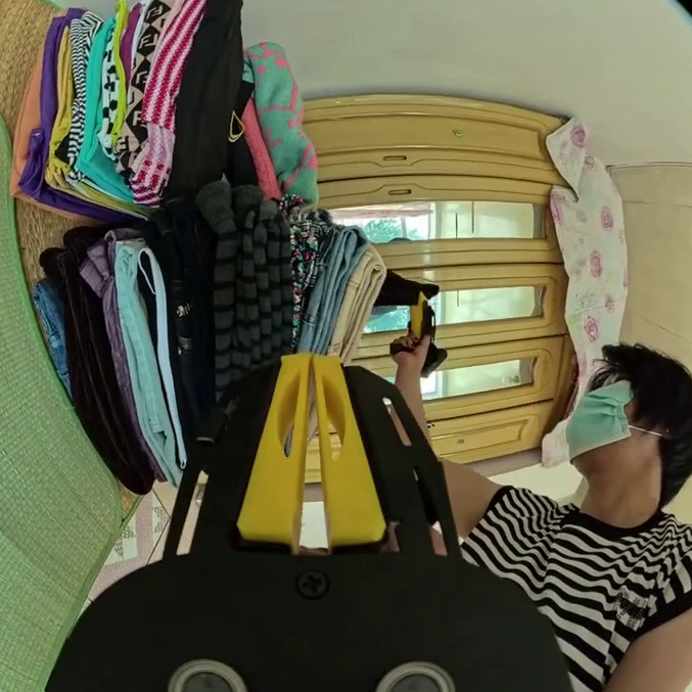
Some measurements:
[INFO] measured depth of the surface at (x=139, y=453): 27 cm.
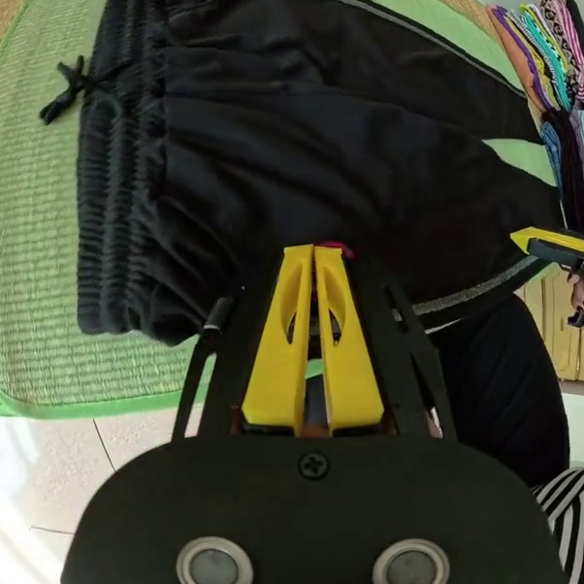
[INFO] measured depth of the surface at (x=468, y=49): 39 cm.
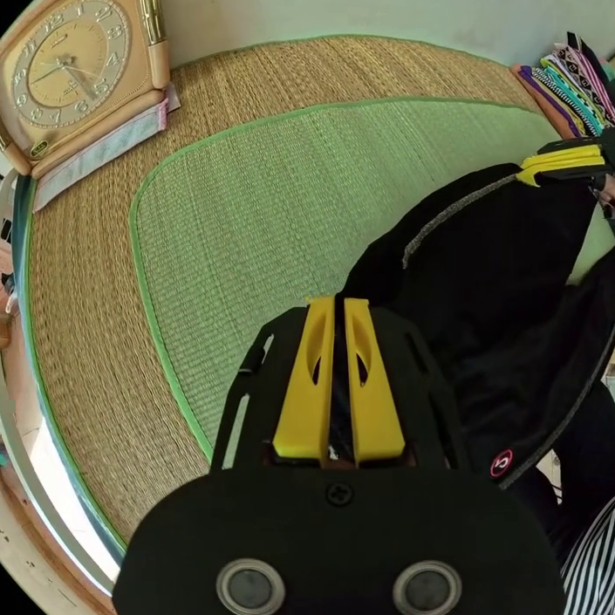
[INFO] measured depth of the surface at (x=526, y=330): 28 cm.
